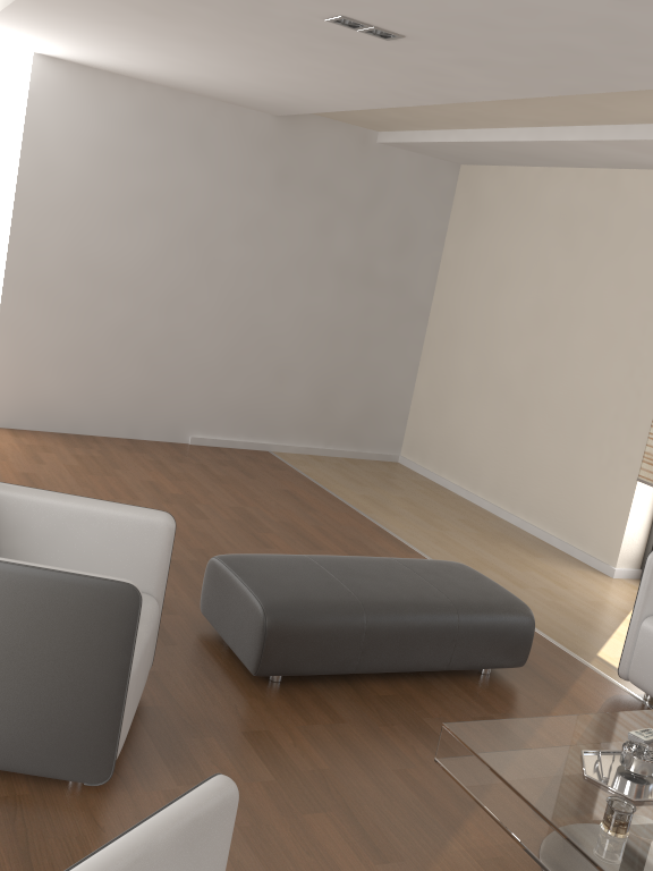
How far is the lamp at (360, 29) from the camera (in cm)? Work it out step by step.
Edge pixels: (328, 17), (397, 39)
True span ≈ 28.4 cm
Apparent span = √((397 - 328)² + (39 - 17)²) = 72 px
Focal length ≈ 1010 px
Depth = focal length · true span / apparent span = 1010 · 28.4 / 72 = 398.4 cm
